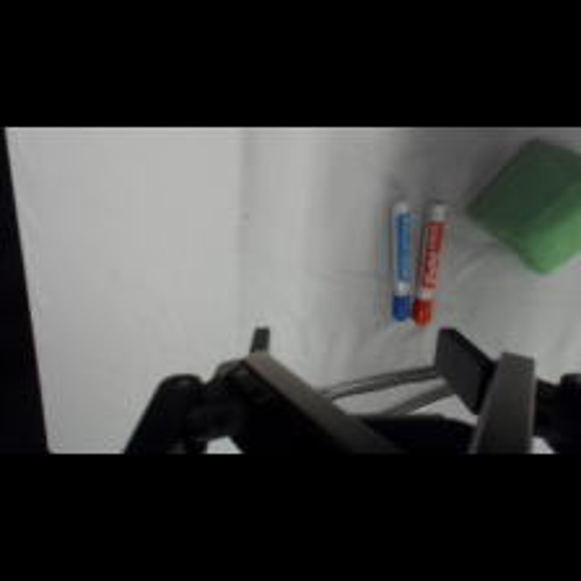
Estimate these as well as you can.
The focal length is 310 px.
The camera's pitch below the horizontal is 71 degrees.
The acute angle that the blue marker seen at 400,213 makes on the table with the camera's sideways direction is 86 degrees.
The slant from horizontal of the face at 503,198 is 45 degrees.
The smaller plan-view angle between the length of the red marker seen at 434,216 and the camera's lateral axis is 88 degrees.
